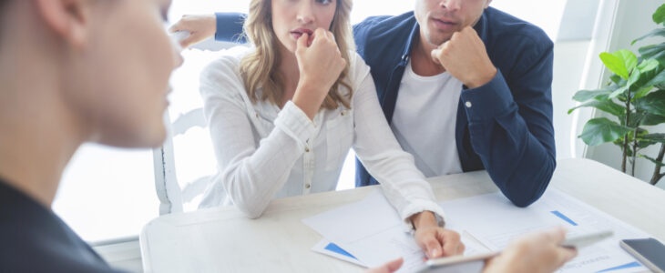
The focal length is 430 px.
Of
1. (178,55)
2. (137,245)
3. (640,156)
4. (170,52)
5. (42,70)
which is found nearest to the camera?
(42,70)

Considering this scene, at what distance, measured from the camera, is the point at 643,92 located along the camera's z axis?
2.21 metres

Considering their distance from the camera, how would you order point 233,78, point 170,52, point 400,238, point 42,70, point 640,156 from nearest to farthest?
point 42,70 < point 170,52 < point 400,238 < point 233,78 < point 640,156

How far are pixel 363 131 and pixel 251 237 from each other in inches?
19.5

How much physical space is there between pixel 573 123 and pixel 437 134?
1899mm

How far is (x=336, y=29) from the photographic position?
1.31 m

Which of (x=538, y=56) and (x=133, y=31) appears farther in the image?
(x=538, y=56)

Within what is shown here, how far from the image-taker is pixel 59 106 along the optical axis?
31 cm

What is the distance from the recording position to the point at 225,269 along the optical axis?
0.80m

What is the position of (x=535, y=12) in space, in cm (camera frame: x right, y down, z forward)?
(116, -71, 243)

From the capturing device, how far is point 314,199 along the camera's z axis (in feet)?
3.51

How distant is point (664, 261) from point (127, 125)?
1.01 m

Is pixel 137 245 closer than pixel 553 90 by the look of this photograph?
Yes

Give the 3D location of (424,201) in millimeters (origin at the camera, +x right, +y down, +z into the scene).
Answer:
(212, 151, 987)

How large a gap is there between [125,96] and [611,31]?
9.92 ft

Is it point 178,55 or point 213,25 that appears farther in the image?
point 213,25

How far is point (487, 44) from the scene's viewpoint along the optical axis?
1349mm

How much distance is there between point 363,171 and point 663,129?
2.17 m

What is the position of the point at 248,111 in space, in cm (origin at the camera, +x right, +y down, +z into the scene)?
(-23, -7, 118)

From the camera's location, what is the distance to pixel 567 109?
279cm

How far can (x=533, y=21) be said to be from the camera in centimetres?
244

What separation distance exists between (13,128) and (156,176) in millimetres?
980

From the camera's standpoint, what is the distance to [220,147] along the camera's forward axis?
1.06 m
